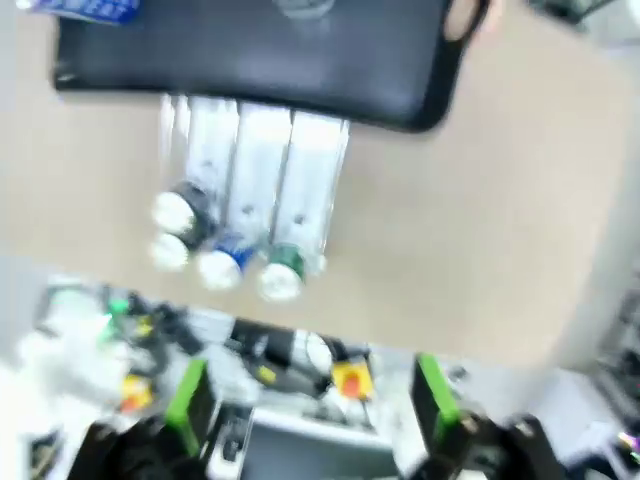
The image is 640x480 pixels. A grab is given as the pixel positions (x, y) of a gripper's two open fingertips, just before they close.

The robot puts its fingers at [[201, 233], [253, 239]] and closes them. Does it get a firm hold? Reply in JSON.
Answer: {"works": false, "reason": "slips"}

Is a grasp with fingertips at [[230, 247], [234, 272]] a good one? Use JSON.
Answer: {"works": false, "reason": "too_narrow"}

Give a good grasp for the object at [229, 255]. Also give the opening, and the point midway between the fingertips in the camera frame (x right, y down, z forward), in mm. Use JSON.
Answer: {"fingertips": [[205, 242], [250, 277]], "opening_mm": 71, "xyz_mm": [-114, 14, 437]}

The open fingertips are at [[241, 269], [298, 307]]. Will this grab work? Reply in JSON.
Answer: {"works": false, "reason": "slips"}

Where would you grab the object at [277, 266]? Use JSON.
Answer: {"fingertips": [[258, 260], [312, 280]]}

